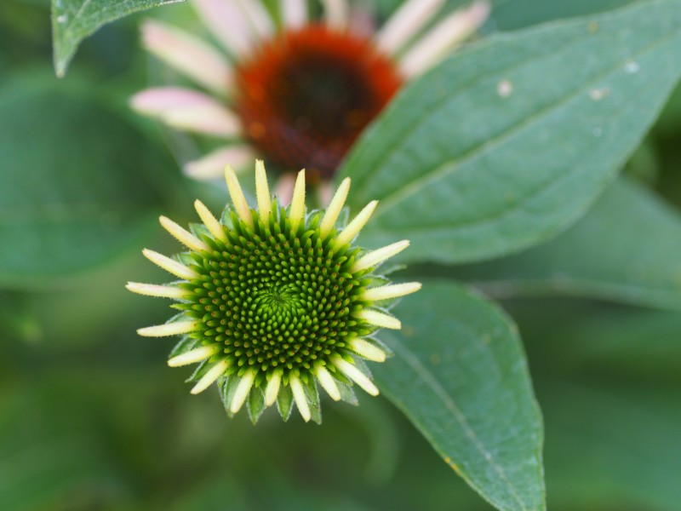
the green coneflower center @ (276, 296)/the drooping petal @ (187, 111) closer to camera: the green coneflower center
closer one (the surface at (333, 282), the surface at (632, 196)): the surface at (333, 282)
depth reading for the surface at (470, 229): 21.9 centimetres
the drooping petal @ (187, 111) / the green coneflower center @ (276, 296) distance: 6.2 centimetres
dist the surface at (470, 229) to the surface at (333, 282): 4.4 centimetres
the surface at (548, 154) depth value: 21.1 centimetres
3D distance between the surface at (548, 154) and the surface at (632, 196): 5.3 centimetres
